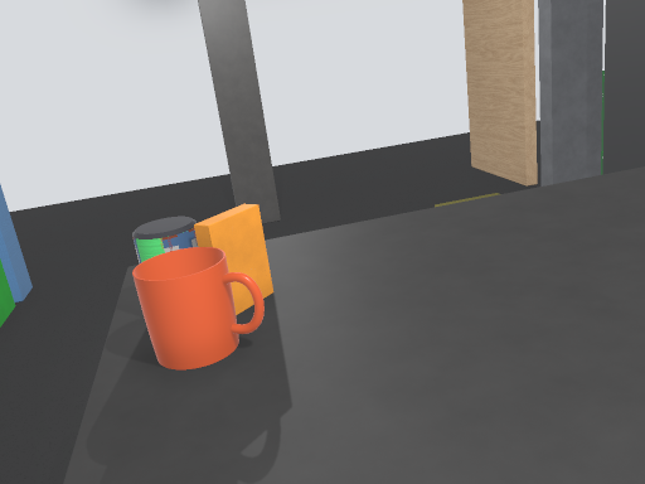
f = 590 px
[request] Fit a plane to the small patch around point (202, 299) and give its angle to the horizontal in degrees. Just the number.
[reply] 89
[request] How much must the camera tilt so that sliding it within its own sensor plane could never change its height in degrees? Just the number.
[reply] 72
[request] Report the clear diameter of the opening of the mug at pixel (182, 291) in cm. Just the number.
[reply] 8.9
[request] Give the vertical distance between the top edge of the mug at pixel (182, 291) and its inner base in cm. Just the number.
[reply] 8.9
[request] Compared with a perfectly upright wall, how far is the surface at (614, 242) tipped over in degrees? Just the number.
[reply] 90
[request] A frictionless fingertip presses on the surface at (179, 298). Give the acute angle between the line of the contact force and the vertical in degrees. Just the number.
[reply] 89
